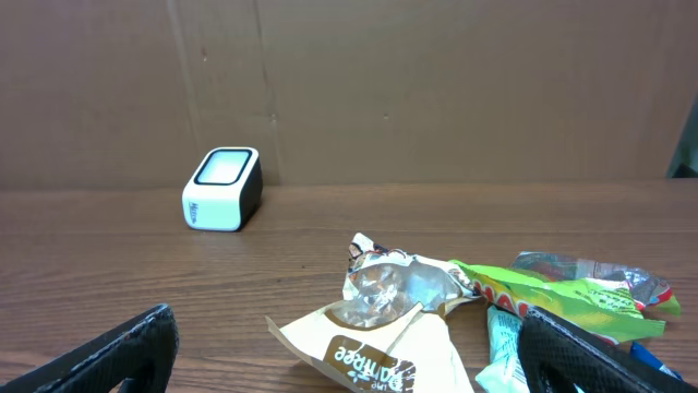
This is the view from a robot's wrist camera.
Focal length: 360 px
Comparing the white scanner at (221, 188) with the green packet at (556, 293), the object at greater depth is the white scanner.
